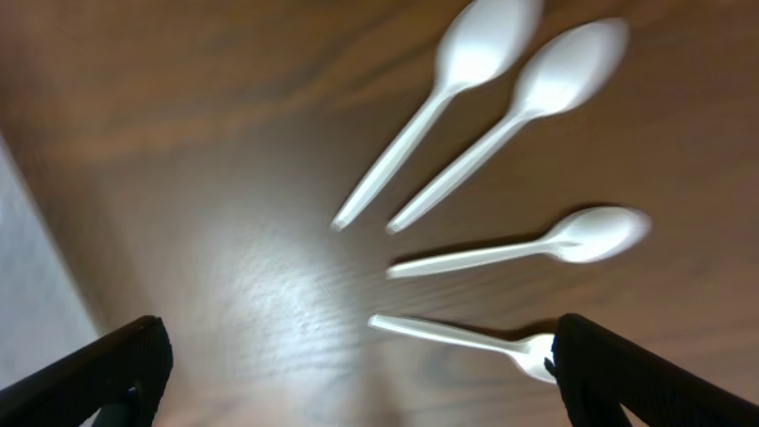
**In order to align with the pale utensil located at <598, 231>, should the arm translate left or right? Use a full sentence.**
From the hand's current position, the pale utensil located at <598, 231> is to the right.

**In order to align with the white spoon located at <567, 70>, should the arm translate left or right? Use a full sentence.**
From the hand's current position, the white spoon located at <567, 70> is to the right.

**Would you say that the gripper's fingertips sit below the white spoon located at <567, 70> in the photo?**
Yep.

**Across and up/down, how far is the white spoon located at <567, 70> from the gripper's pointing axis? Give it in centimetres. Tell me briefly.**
The gripper should go 12.0cm to the right and 4.2cm up.

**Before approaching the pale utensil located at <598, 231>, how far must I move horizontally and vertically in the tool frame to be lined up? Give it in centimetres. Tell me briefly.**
Shift 15.9cm to the right and 5.7cm down.

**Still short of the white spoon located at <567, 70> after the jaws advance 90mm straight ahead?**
Yep.

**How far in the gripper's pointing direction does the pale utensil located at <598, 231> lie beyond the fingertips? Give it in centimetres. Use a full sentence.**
Projected onto the approach axis, the distance from the fingertips to the pale utensil located at <598, 231> comes to 16.1cm.

